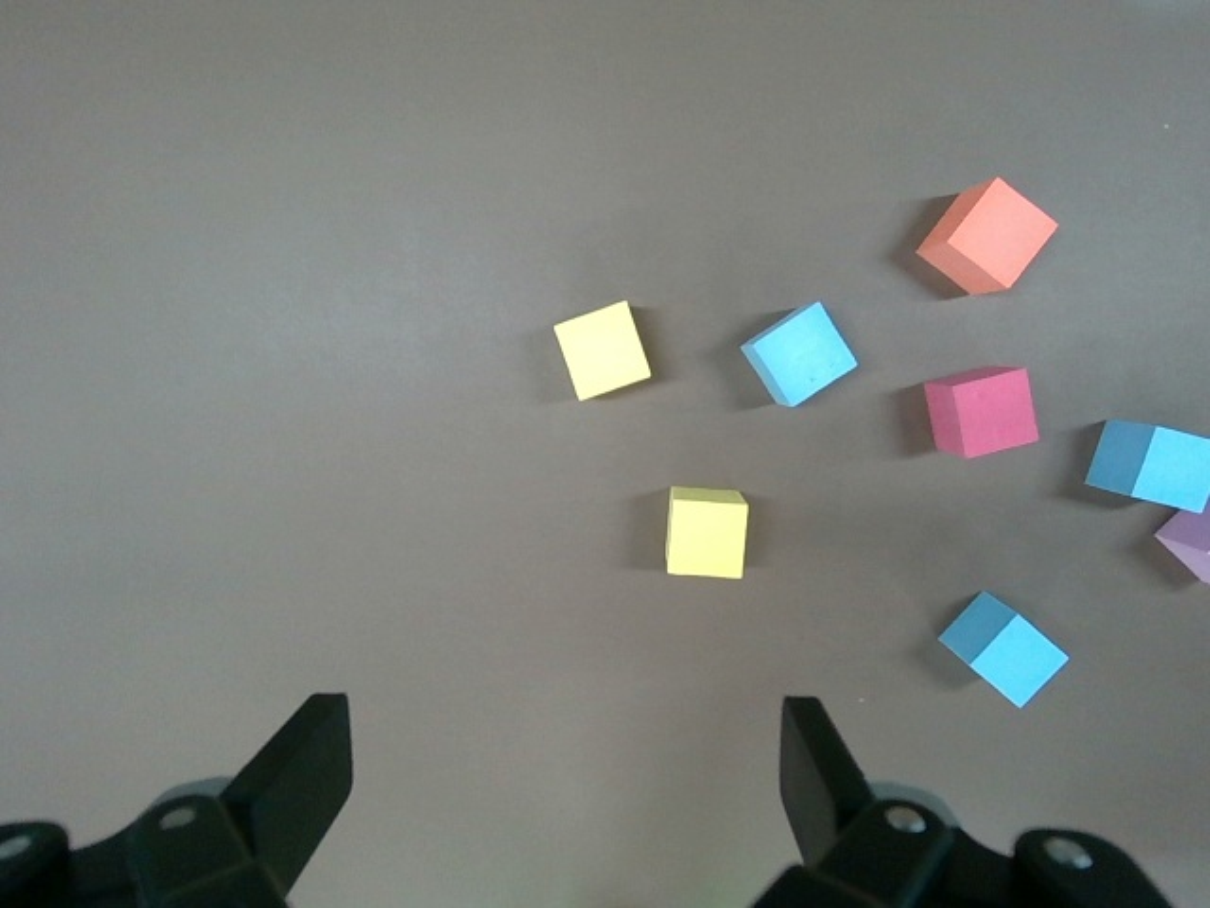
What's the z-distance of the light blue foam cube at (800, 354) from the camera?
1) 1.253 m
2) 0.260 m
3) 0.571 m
3

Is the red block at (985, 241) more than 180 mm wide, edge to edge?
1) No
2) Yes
1

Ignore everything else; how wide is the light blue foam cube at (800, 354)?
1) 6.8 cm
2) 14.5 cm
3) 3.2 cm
1

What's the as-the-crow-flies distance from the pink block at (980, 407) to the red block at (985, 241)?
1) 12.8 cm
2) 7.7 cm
1

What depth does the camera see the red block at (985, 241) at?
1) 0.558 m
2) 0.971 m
1

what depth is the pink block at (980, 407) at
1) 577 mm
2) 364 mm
1

